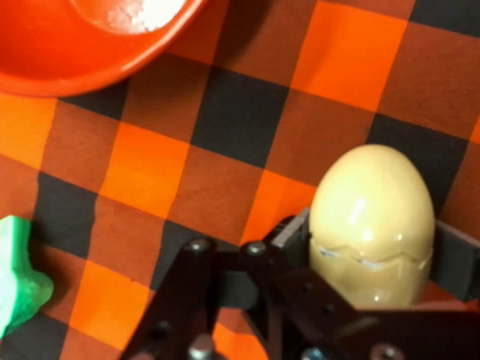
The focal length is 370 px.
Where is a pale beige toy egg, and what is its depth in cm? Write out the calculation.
Location: (372, 199)
Endpoints: (308, 226), (435, 226)
Apparent span = 435 - 308 = 127 px
Real span ≈ 4.8 cm
Distance = focal length · real span / apparent span = 370 · 4.8 / 127 = 14.0 cm
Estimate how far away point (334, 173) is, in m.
0.147
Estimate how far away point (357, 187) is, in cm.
13.7
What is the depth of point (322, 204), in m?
0.144
